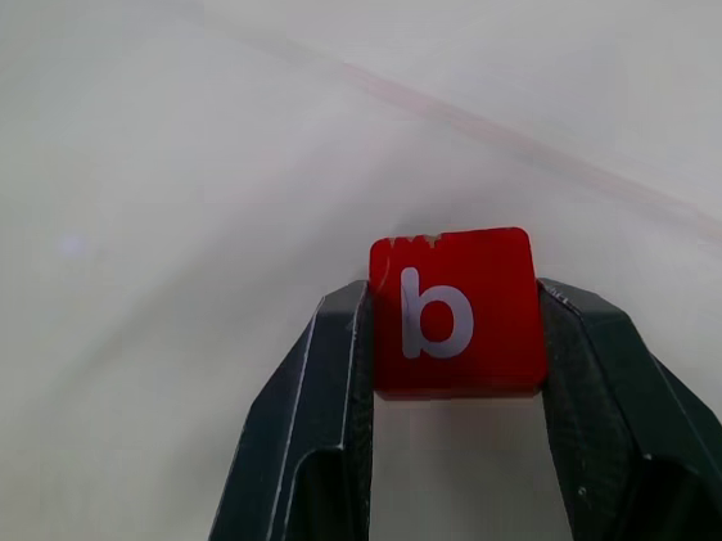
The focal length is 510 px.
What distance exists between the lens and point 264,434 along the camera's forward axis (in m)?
0.06

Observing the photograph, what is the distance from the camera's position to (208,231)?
0.13 meters

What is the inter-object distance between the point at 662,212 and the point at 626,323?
0.186 feet

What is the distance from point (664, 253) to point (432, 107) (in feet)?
0.23

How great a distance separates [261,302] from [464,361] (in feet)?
0.18

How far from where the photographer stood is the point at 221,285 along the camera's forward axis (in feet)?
0.41

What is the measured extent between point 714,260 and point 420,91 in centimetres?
8.5

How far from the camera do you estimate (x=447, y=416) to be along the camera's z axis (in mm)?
97

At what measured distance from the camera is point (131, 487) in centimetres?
10.3

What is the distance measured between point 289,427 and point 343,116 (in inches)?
4.02

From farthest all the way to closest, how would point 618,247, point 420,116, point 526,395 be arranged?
point 420,116, point 618,247, point 526,395

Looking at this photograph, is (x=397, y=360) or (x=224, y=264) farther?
(x=224, y=264)

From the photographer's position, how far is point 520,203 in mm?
122

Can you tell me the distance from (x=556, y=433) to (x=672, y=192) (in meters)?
0.07

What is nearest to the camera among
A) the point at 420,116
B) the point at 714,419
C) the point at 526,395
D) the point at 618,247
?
the point at 714,419

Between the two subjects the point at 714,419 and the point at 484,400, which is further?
the point at 484,400

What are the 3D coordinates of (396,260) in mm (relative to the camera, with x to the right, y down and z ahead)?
(7, -2, 100)

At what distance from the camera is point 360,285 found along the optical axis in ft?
0.31

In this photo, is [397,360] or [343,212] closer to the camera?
[397,360]

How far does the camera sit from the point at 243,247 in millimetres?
130

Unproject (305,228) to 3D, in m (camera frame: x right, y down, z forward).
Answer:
(-0.014, -0.011, 0.129)

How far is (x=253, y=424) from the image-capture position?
0.211 feet

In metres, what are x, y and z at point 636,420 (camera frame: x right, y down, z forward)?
(0.034, 0.018, 0.061)
